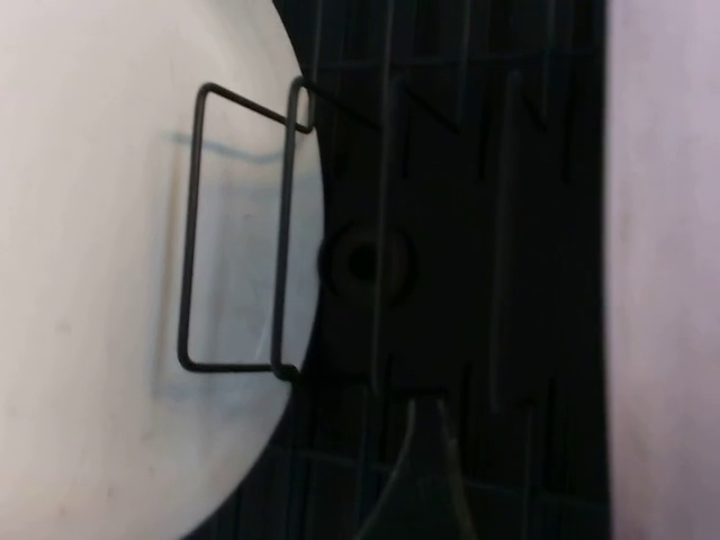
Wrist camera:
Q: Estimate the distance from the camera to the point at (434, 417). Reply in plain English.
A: 4.1 in, roughly.
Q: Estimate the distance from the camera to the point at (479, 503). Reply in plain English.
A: 10.0 in, roughly.
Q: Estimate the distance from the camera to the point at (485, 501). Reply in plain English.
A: 10.0 in, roughly.
